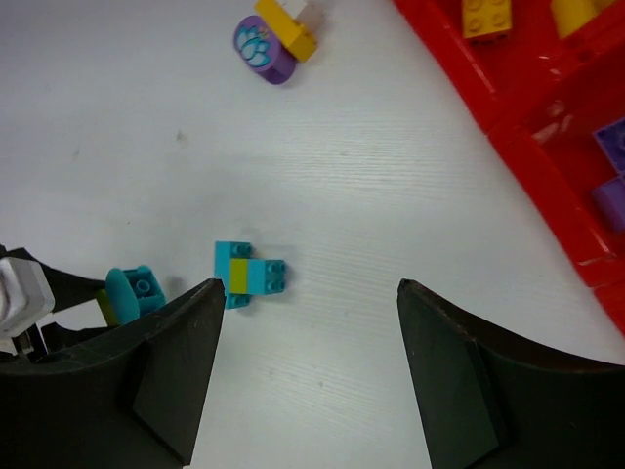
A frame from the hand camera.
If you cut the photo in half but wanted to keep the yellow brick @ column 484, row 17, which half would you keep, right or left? Right.
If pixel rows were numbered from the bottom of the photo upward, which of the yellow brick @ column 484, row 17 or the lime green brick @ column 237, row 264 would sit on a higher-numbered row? The yellow brick.
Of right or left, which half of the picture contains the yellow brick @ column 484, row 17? Right.
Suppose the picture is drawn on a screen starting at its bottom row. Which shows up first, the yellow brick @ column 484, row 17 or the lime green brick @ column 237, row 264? The lime green brick.
